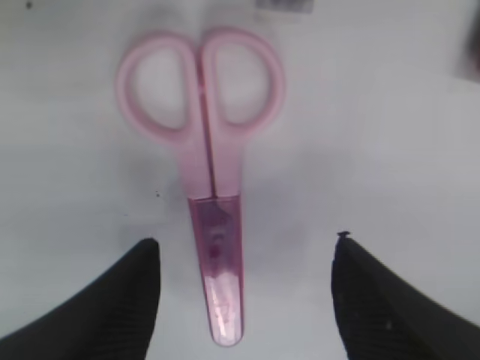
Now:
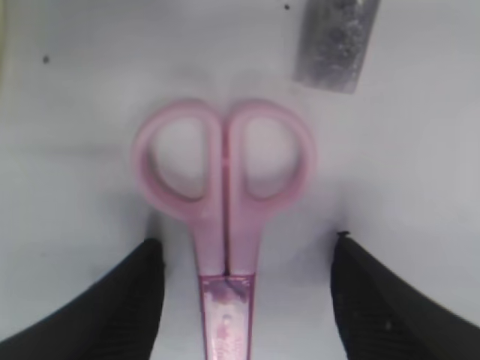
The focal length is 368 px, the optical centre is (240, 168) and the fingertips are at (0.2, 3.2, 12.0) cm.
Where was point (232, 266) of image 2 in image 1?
[218, 188]
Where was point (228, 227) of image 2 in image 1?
[211, 153]
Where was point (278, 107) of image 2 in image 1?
[246, 33]
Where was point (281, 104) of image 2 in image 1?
[248, 31]
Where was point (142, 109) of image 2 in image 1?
[121, 44]
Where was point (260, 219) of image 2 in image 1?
[239, 144]
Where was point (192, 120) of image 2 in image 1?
[167, 51]
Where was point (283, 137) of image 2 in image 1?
[253, 63]
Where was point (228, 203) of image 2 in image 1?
[208, 130]
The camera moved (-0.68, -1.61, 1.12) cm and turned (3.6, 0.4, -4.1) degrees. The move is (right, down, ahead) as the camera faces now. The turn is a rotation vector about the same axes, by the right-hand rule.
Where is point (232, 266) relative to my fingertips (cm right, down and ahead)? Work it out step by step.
In image 1: (218, 188)
Lens distortion: small
With the camera's turn undone = (218, 188) rotated by (-3.6, -0.4, 4.1) degrees = (213, 210)
Disparity in y = 210 − 266 = -56 px
Pixels from centre = 210 − 168 = 42 px
Depth = (focal length × move down − pixels from centre × move ahead) / disparity = (368 × (-1.61) − 42 × 1.12) / (-56) = (-592.48 − 47.04) / (-56) = -639.52 / (-56) = 11.4 cm
Right of the camera = (x − centre x) × depth / focal length = (232 − 240) × 11.4 / 368 = -0.2 cm
Down from the camera = (y − centre y) × depth / focal length = (266 − 168) × 11.4 / 368 = 3.0 cm
Offset = (right, down, depth) − fingertips = (-0.2, 3.0, 11.4) − (0.2, 3.2, 12.0) = (-0.4, -0.2, -0.6) cm
Between the fingers? yes
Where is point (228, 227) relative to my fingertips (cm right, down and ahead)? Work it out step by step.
In image 1: (211, 153)
Lens distortion: small
With the camera's turn undone = (211, 153) rotated by (-3.6, -0.4, 4.1) degrees = (209, 174)
Disparity in y = 174 − 227 = -53 px
Pixels from centre = 174 − 168 = 6 px
Depth = (focal length × move down − pixels from centre × move ahead) / disparity = (368 × (-1.61) − 6 × 1.12) / (-53) = (-592.48 − 6.72) / (-53) = -599.2 / (-53) = 11.3 cm
Right of the camera = (x − centre x) × depth / focal length = (228 − 240) × 11.3 / 368 = -0.4 cm
Down from the camera = (y − centre y) × depth / focal length = (227 − 168) × 11.3 / 368 = 1.8 cm
Offset = (right, down, depth) − fingertips = (-0.4, 1.8, 11.3) − (0.2, 3.2, 12.0) = (-0.6, -1.4, -0.7) cm
Between the fingers? maybe
